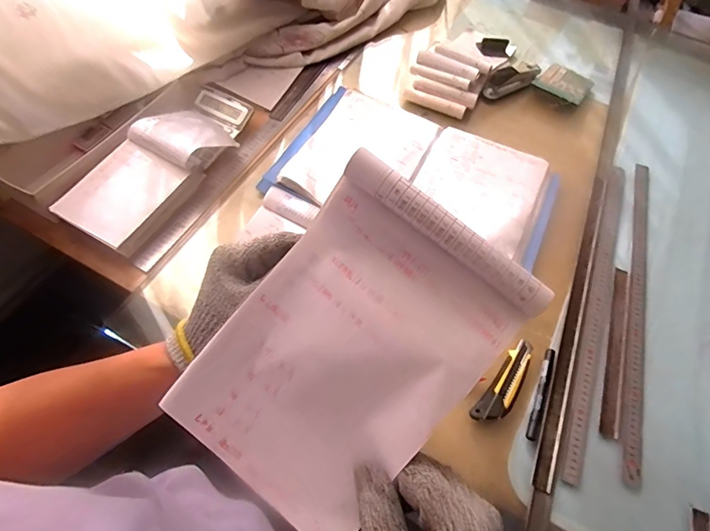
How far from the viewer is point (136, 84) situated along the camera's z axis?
0.792 meters

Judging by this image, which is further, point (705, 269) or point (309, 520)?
point (705, 269)

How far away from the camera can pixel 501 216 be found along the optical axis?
77.8 cm

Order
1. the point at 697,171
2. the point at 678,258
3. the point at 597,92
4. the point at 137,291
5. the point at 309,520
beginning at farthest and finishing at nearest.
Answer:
the point at 597,92 → the point at 697,171 → the point at 678,258 → the point at 137,291 → the point at 309,520

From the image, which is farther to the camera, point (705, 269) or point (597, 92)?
point (597, 92)

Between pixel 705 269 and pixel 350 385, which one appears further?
pixel 705 269

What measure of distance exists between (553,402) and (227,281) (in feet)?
1.738

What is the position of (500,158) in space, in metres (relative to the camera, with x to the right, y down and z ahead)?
(0.274, -0.202, 0.842)

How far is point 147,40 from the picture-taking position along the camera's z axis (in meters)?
0.773

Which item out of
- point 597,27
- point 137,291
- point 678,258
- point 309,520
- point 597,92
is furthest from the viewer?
point 597,27

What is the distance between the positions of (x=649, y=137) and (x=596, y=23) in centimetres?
44.2

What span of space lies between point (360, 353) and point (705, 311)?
712 millimetres

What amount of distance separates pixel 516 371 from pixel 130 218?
62.4 cm

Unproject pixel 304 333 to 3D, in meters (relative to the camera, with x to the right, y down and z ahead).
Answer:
(-0.031, 0.041, 0.269)

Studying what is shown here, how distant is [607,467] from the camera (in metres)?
0.601

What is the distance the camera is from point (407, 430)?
0.250 meters

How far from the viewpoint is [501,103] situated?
0.988 metres

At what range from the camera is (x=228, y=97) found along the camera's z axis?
0.881 meters

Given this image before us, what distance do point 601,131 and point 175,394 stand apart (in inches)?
38.31

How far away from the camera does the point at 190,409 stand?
26.3 centimetres

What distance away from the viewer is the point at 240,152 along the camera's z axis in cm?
84.5

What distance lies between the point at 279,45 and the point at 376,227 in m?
0.808

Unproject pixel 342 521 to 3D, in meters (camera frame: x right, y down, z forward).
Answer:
(-0.007, 0.141, 0.248)
